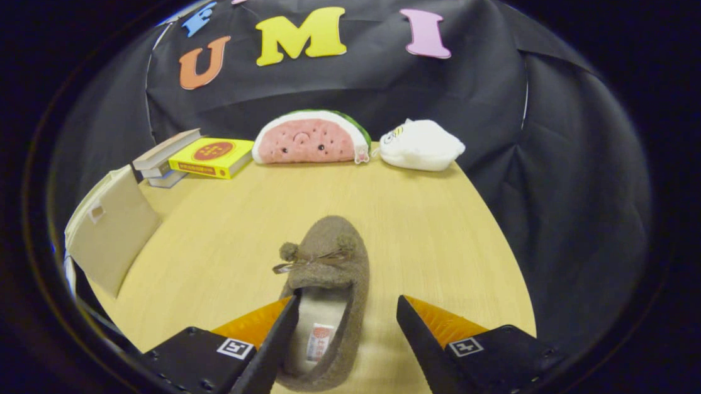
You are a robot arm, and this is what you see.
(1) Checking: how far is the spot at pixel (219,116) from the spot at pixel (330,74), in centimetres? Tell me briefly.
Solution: Just about 53.6 cm.
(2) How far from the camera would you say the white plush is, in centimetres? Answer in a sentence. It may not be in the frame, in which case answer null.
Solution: I'd estimate 42.2 cm.
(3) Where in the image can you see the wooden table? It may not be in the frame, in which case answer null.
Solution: (423,232)
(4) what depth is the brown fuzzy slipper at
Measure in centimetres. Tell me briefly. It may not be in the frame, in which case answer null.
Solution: Somewhere near 15.9 cm.
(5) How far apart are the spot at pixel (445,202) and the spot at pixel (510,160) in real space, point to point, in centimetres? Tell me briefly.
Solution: About 57.3 cm, straight-line.
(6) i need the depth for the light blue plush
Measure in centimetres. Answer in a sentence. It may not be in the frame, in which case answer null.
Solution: null
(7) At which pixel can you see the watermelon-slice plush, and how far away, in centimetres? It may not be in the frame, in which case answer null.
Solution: (311,138), 46.2 cm
